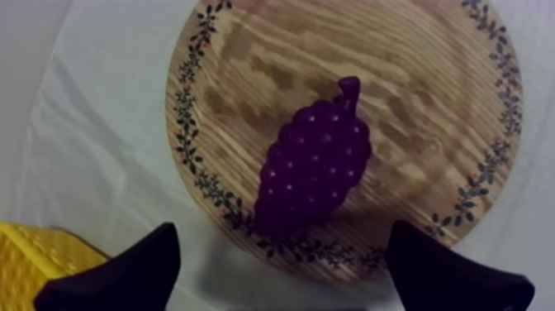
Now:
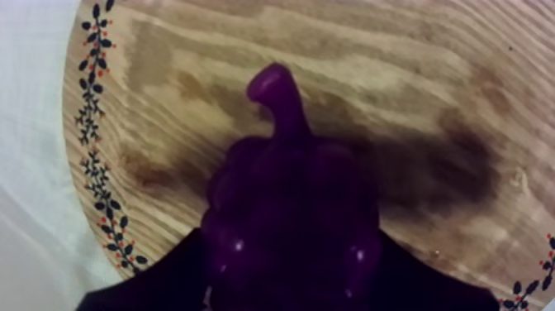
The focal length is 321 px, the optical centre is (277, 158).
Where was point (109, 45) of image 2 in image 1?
[214, 30]
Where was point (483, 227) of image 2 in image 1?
[412, 170]
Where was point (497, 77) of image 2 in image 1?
[426, 85]
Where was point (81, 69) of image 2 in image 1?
[191, 39]
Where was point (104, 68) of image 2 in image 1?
[208, 43]
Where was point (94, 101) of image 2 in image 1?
[196, 59]
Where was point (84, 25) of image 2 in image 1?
[199, 15]
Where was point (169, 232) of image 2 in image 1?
[224, 143]
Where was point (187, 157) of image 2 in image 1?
[246, 101]
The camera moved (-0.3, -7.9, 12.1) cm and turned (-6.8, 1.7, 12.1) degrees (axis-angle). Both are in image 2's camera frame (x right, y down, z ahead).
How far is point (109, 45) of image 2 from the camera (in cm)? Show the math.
Match in image 1: (214, 30)
Lens distortion: too large to triangulate
Depth ≈ 15.7 cm
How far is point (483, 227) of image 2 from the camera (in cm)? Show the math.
Match in image 1: (412, 170)
Lens distortion: too large to triangulate
Depth ≈ 13.8 cm
